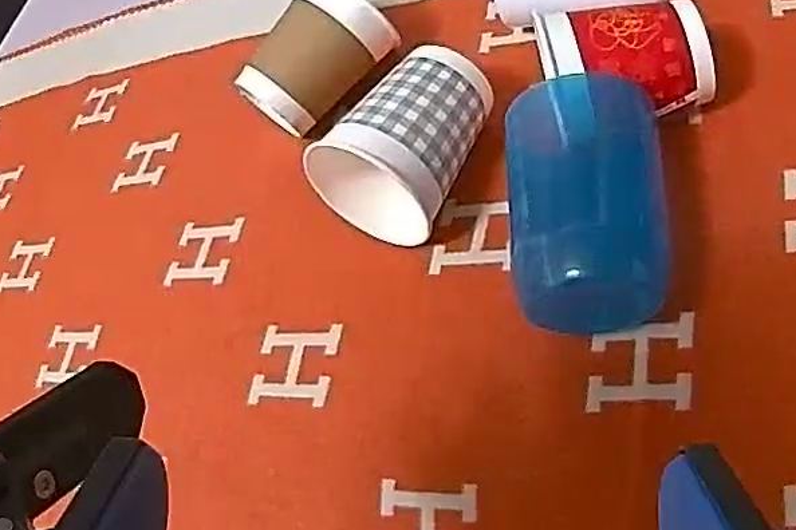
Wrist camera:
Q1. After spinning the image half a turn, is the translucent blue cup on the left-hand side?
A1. Yes

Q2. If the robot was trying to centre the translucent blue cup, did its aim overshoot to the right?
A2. No

